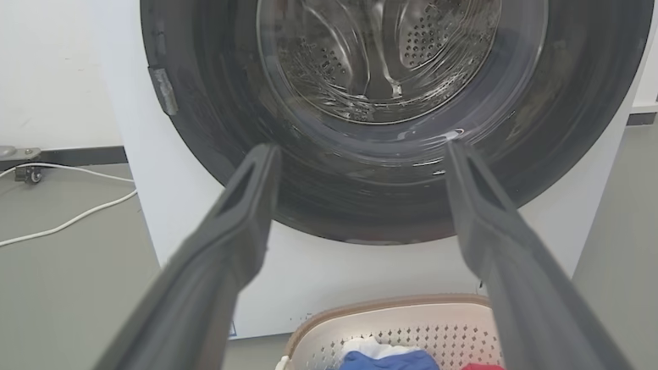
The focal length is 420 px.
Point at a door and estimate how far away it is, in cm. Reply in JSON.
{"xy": [196, 2], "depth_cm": 36.7}
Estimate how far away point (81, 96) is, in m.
0.986
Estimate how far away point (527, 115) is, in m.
0.475
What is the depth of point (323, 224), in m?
0.492
